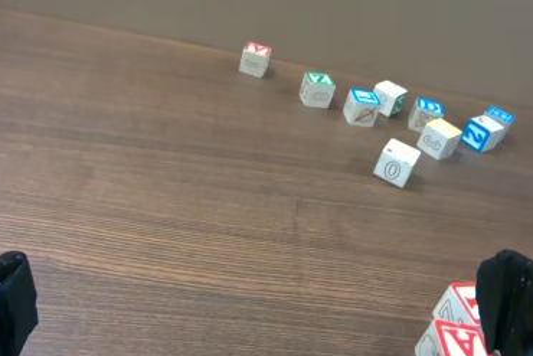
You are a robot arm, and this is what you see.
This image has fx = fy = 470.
How much lateral travel brings the tool tip in line with the small wooden cube at 360,107? Report lengths in centimetres. Leave out the unit. Use signs: + is right. 10.5
How much distance separates the camera from the small wooden cube at 360,107? Report lengths in centimetres. Leave out the unit. 51.3
